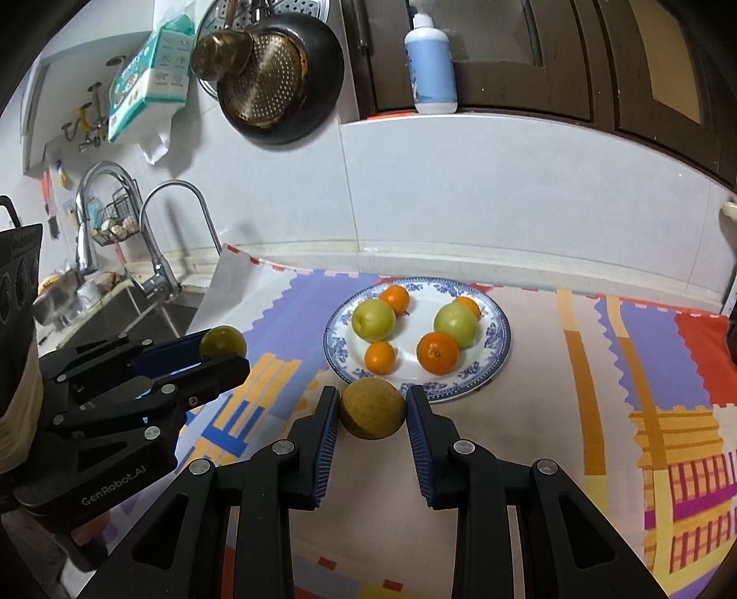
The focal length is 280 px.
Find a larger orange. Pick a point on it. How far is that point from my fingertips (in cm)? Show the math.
Where the fingertips would meet: pixel (375, 395), depth ≈ 12.9 cm
Larger orange: pixel (436, 348), depth ≈ 26.3 cm
Ahead = object depth - fingertip depth = 26.3 - 12.9 = 13.4 cm
Right of the fingertips ≈ 5.9 cm
Down from the fingertips ≈ -0.7 cm
Distance = sqrt(ahead^2 + right^2 + down^2) = sqrt(13.4^2 + 5.9^2 + (-0.7)^2) = 14.7 cm
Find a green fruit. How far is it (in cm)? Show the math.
Pixel: (374, 319)
Edges: (358, 305), (388, 335)
Size in the image = sqrt((388 - 358)^2 + (335 - 305)^2) = 42 px
True size ≈ 4.7 cm
Depth = focal length * true size / size in the image = 280 * 4.7 / 42 = 31.3 cm
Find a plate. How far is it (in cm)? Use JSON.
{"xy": [482, 361], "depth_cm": 27.4}
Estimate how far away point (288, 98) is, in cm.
28.2
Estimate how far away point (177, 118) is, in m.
0.374
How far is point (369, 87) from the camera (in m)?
0.332
